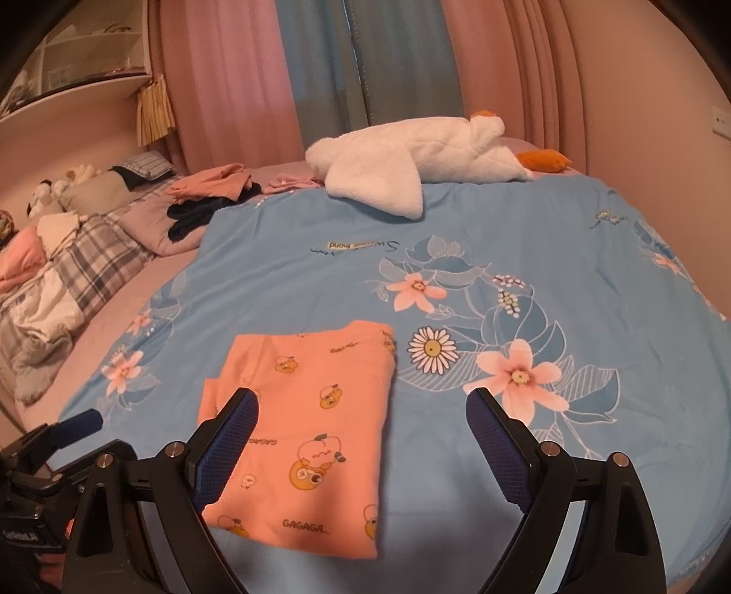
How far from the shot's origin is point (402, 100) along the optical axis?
1.027 meters

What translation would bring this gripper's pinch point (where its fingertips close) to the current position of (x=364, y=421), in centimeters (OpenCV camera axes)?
(-0.2, 4.7, 8.2)

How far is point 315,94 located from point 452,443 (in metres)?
1.507

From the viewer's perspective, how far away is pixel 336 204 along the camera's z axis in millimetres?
621

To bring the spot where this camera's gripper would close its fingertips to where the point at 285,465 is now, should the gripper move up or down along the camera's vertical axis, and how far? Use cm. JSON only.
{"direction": "down", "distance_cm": 8.0}

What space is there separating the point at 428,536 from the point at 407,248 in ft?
1.480

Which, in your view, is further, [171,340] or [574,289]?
[171,340]

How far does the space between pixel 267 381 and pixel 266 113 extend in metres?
1.497

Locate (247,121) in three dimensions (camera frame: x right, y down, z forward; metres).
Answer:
(-0.636, -1.043, 1.171)

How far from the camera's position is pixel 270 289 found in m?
0.472

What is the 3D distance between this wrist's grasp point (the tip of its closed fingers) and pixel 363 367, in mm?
127

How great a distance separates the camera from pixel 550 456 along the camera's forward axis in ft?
0.202

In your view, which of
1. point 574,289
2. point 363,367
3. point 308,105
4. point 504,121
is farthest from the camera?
point 308,105

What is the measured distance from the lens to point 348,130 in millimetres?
1168

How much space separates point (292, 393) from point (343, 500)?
11.4 centimetres

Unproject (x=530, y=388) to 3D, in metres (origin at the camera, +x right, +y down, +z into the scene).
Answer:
(0.162, 0.073, 0.238)

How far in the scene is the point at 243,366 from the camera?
274mm

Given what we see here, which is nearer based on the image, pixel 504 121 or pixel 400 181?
pixel 400 181

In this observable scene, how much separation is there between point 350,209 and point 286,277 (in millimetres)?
235

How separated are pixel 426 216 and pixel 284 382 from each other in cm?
46.5

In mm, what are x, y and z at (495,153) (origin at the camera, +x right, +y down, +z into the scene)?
(315, -392, 553)

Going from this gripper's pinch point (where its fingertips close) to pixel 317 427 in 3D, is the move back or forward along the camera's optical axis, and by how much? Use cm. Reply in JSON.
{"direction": "forward", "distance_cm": 8.4}

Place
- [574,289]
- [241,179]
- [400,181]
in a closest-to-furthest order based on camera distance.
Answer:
[574,289]
[400,181]
[241,179]

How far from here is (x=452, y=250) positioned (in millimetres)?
454

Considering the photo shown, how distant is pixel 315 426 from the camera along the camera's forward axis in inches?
8.44

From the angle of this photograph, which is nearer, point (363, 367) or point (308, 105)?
point (363, 367)

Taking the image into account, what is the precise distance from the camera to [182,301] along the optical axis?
517 millimetres
